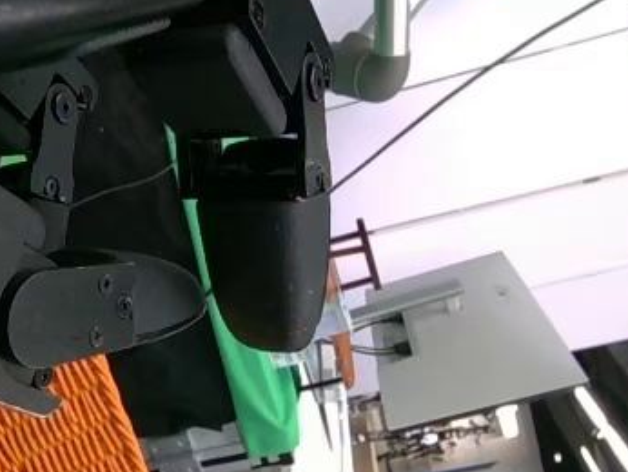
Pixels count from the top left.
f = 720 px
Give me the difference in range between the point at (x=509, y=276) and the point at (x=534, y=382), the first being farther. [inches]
12.5
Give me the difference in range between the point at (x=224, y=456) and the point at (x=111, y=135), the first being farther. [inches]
7.1
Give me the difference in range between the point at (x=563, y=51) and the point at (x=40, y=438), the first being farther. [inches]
57.7
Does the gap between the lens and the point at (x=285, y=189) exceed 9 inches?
No.
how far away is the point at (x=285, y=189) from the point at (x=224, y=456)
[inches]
36.8
